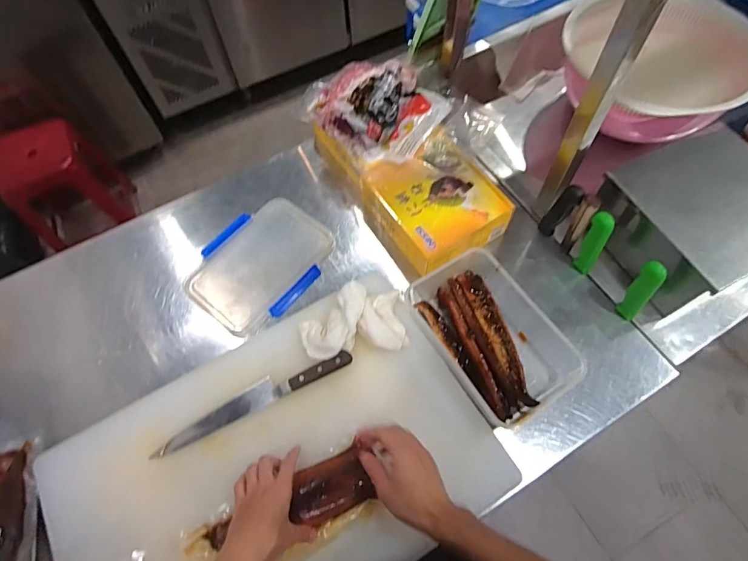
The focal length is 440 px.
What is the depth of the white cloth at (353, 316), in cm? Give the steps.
Edges: (299, 329), (405, 329)
Real span across the line of sight ≈ 17.1 cm
Span in the image = 405 − 299 = 106 px
Distance from the camera = focal length × real span / span in the image = 440 × 17.1 / 106 = 71.0 cm
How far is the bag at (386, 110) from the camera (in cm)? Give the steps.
Edges: (319, 80), (413, 156)
Real span across the line of sight ≈ 22.0 cm
Span in the image = √((413 − 319)² + (156 − 80)²) = 121 px
Distance from the camera = focal length × real span / span in the image = 440 × 22.0 / 121 = 80.0 cm
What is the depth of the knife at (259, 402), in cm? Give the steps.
Edges: (149, 457), (350, 353)
Real span across the line of sight ≈ 34.3 cm
Span in the image = √((350 − 149)² + (457 − 353)²) = 226 px
Distance from the camera = focal length × real span / span in the image = 440 × 34.3 / 226 = 66.8 cm
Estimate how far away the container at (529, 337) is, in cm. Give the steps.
Edges: (443, 264), (543, 403)
Real span across the line of sight ≈ 27.1 cm
Span in the image = √((543 − 443)² + (403 − 264)²) = 171 px
Distance from the camera = focal length × real span / span in the image = 440 × 27.1 / 171 = 69.7 cm
